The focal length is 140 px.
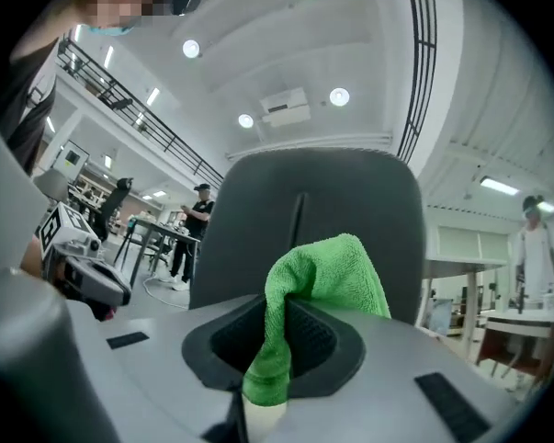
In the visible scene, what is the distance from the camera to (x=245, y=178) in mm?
218

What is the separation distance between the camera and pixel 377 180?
0.488ft

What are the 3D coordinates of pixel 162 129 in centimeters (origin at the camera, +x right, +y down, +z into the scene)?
(-354.1, -291.2, 313.6)

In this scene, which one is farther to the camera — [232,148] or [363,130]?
[232,148]

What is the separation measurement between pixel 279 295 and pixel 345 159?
18.0 centimetres

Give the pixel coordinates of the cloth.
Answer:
[316, 287]

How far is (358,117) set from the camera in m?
3.445

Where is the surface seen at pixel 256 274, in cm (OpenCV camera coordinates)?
(-2.7, 7.1, 17.8)

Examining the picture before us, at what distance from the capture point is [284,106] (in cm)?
346.7

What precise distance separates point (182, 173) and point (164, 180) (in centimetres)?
79.5

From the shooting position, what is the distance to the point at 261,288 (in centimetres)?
17.1

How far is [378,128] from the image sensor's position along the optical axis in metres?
3.335

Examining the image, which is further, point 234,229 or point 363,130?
point 363,130

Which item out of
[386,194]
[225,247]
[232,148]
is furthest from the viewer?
[232,148]

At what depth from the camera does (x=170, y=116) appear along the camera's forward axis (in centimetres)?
319.8

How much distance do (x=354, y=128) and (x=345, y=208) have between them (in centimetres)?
543.7

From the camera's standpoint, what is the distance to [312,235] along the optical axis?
0.533 feet

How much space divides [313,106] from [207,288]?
511.1cm
